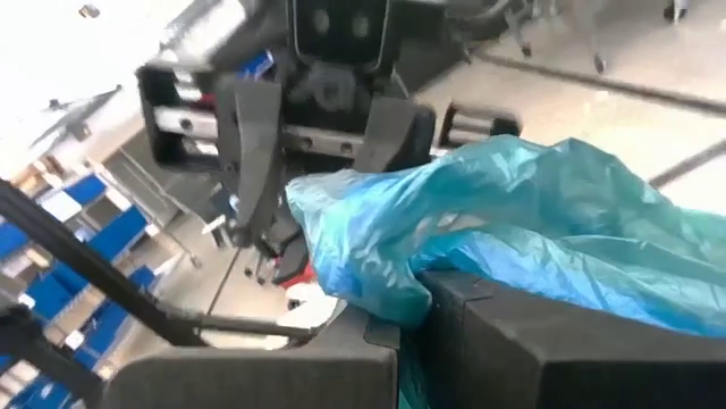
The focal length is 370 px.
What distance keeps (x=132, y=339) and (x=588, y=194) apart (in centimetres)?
435.4

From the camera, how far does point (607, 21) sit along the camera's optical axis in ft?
9.903

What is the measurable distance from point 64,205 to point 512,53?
472.9 centimetres

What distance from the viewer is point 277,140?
154 mm

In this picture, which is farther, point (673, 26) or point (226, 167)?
point (673, 26)

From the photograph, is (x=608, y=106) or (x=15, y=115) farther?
(x=15, y=115)

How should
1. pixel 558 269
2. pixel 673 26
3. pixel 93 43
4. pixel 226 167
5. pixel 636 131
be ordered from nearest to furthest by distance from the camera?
pixel 558 269 → pixel 226 167 → pixel 636 131 → pixel 673 26 → pixel 93 43

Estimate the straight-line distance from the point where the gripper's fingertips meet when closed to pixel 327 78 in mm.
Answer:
113

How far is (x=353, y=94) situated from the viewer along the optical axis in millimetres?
182

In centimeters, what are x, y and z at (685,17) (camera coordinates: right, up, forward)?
(207.8, 122.4, 235.1)

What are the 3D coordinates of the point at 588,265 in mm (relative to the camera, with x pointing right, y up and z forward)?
(46, -12, 74)

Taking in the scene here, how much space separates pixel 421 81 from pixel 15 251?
432.5cm

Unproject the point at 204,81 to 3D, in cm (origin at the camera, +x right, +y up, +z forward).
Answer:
(-7.7, 6.1, 17.6)

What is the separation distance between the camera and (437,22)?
0.171 m

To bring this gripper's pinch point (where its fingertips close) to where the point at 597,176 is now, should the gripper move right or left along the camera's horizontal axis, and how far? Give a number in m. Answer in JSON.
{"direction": "right", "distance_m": 0.050}

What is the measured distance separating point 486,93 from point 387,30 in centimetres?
359.3

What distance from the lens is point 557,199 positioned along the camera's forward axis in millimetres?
90

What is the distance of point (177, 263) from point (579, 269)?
5098 millimetres

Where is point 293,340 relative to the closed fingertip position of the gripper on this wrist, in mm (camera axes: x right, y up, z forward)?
(-151, -245, 615)

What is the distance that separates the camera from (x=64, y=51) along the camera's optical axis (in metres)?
3.773

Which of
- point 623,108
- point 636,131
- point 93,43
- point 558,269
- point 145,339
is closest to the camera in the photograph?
point 558,269

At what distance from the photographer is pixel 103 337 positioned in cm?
329.7

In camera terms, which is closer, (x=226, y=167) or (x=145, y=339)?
(x=226, y=167)

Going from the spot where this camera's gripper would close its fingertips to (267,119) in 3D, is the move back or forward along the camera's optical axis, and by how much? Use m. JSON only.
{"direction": "forward", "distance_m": 0.046}

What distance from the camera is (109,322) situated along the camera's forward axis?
339.9cm

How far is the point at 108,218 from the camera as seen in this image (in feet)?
13.085

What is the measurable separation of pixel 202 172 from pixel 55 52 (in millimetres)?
4948
